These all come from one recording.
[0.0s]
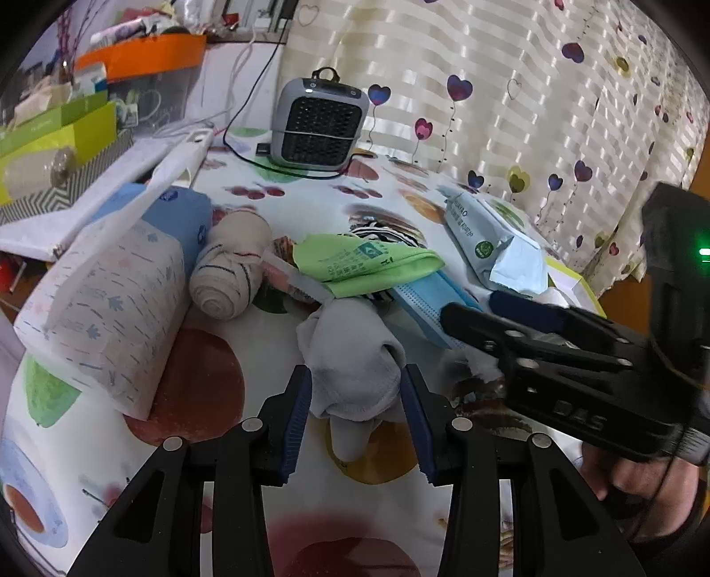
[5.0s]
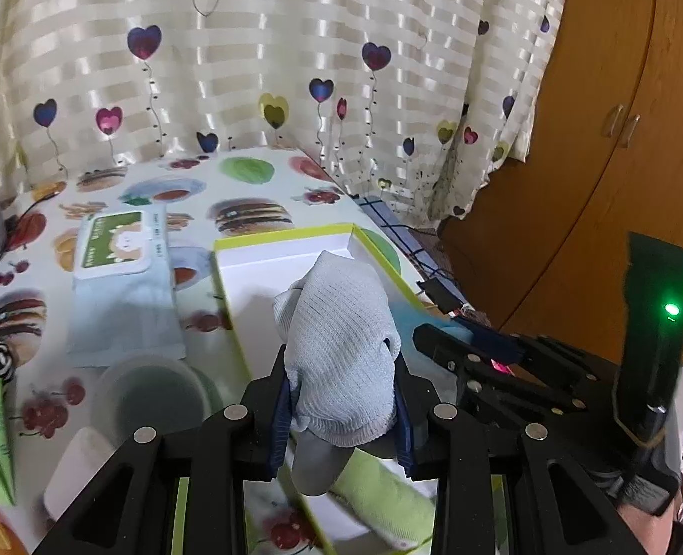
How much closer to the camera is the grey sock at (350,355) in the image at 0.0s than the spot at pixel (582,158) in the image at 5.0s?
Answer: 45.9 centimetres
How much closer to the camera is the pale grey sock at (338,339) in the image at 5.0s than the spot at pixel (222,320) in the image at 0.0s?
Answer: 7.7 centimetres
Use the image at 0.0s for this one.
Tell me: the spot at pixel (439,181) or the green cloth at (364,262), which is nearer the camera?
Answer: the green cloth at (364,262)
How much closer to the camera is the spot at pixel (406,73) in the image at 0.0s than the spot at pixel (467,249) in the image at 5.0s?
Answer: 59.6 centimetres
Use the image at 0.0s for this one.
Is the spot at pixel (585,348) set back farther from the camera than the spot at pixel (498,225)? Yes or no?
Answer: no
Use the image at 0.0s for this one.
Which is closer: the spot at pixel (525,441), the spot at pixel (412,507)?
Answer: the spot at pixel (525,441)
